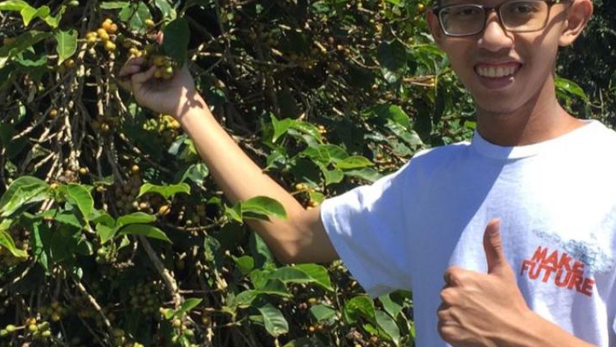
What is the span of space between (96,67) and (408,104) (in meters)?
0.73

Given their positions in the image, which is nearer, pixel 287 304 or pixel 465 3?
pixel 465 3

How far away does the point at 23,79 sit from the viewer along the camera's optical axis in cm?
196

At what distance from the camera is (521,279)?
136cm

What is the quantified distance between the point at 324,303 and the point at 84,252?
0.49 metres

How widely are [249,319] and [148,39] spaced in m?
0.55

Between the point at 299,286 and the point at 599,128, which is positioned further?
the point at 299,286

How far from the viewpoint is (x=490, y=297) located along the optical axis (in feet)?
4.09

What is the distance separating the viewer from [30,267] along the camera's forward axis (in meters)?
1.74

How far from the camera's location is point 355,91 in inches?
85.6

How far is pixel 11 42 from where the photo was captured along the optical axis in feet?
5.70

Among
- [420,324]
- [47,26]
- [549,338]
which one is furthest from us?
[47,26]

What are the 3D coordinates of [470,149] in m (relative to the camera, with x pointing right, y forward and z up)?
(0.24, 1.52, 0.04)

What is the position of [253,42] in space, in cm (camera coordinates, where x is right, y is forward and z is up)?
(-11, 210, 27)

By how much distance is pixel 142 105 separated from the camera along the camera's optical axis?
1.85 m

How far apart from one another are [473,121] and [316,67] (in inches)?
15.4

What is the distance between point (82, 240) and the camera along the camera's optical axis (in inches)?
65.3

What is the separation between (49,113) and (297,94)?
0.55 meters

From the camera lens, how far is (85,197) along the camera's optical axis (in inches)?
64.2

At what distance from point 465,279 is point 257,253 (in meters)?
0.58

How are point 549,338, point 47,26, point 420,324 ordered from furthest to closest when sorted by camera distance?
point 47,26 > point 420,324 > point 549,338

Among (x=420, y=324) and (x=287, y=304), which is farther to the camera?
(x=287, y=304)

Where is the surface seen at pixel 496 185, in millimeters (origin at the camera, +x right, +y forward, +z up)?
(266, 1427, -16)
